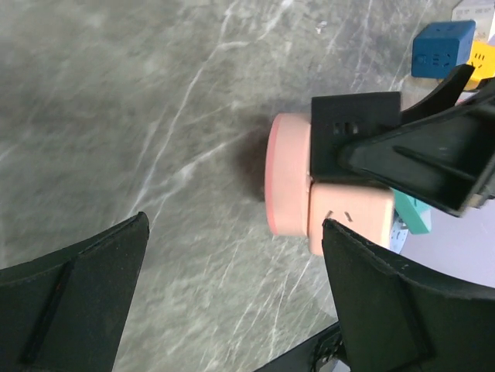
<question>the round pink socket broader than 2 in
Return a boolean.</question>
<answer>false</answer>
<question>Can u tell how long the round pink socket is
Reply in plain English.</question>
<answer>Best guess, 3.6 in.</answer>
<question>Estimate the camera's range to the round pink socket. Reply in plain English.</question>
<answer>Roughly 8.3 in.</answer>
